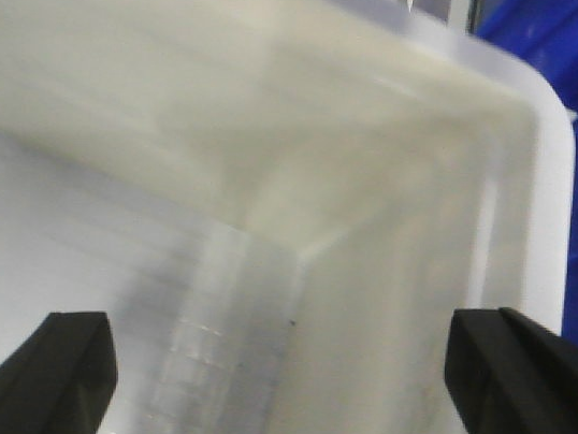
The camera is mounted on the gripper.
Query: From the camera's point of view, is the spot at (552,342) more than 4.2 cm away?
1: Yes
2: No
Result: 1: Yes
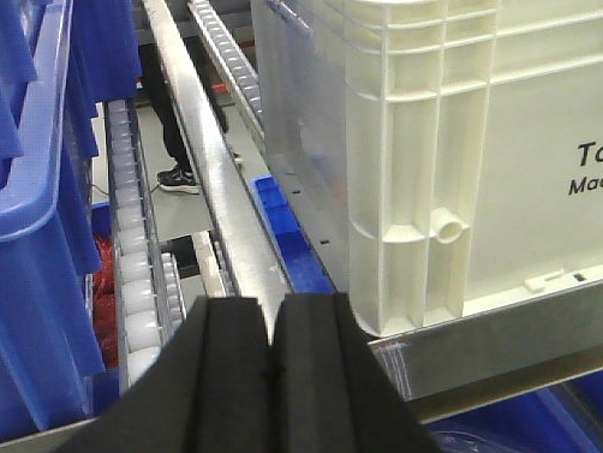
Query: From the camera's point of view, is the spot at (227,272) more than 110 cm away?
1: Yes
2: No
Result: 2: No
